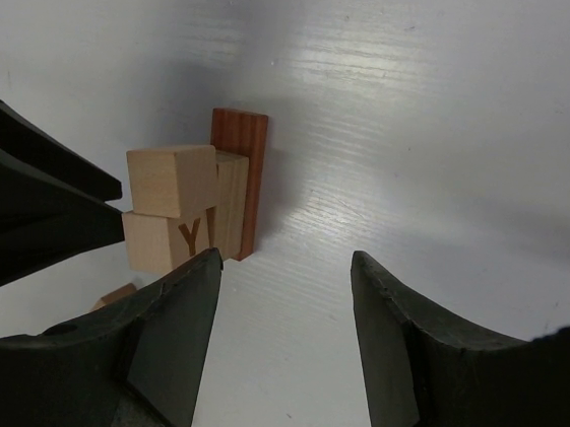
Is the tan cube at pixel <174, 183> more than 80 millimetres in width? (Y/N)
N.
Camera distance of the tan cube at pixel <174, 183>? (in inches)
6.9 inches.
